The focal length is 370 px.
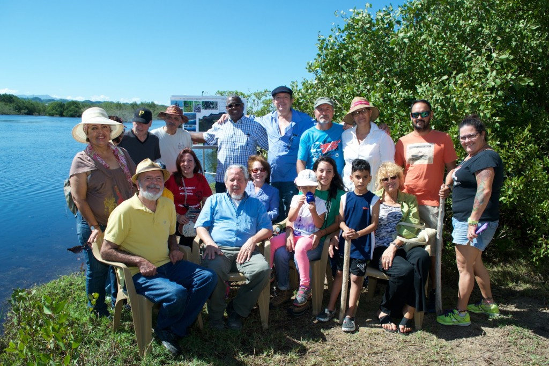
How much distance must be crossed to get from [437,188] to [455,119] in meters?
0.97

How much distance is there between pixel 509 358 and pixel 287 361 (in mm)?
1879

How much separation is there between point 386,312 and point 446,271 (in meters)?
1.59

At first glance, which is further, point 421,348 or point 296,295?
point 296,295

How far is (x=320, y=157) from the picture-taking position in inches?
162

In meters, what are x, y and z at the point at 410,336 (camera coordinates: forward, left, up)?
(3.46, -1.27, -1.42)

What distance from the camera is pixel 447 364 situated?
305 centimetres

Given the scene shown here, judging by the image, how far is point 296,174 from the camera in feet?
15.6

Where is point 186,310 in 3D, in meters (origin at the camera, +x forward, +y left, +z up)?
(3.23, 0.77, -1.11)

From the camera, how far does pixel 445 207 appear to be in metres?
4.81

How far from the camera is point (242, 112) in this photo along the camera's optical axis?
4.99 m

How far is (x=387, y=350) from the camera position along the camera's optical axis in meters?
3.26

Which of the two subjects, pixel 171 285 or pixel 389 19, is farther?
pixel 389 19

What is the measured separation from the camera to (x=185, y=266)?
11.2 feet

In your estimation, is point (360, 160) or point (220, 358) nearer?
point (220, 358)

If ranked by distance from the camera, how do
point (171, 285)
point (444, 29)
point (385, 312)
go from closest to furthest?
1. point (171, 285)
2. point (385, 312)
3. point (444, 29)

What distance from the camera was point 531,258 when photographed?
484cm

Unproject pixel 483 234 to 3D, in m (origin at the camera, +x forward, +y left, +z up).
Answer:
(3.47, -1.95, -0.48)

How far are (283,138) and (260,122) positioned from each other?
517 millimetres

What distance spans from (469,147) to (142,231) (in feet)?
10.0

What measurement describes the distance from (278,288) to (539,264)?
3.31 metres

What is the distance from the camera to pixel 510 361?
3105 millimetres

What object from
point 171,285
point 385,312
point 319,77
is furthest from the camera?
point 319,77
